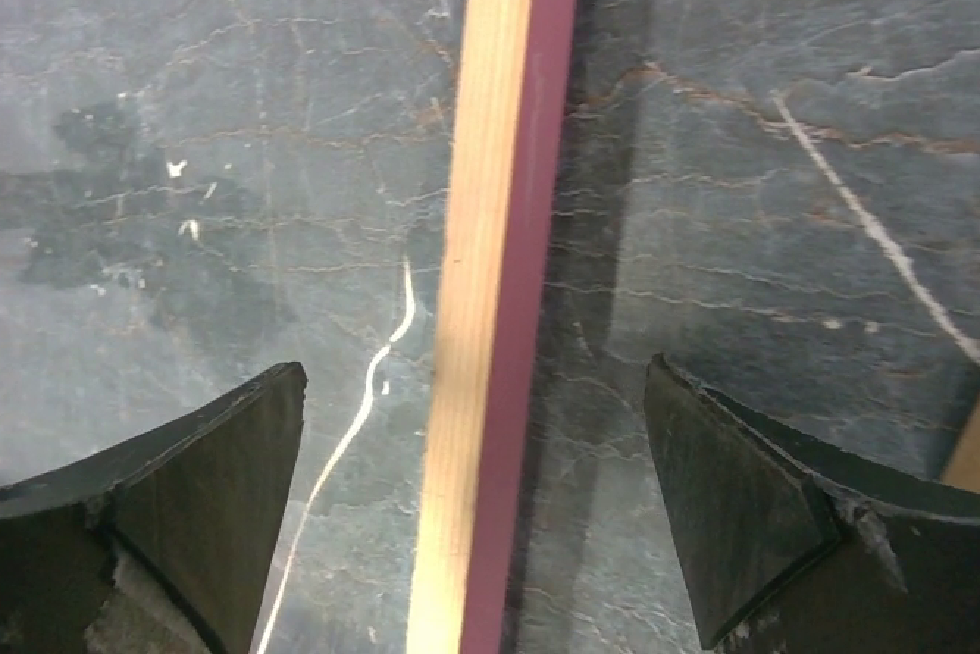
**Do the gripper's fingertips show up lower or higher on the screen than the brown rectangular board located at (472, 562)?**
Higher

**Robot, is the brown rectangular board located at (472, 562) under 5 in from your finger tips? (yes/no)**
Yes

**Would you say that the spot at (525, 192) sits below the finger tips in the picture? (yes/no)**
No

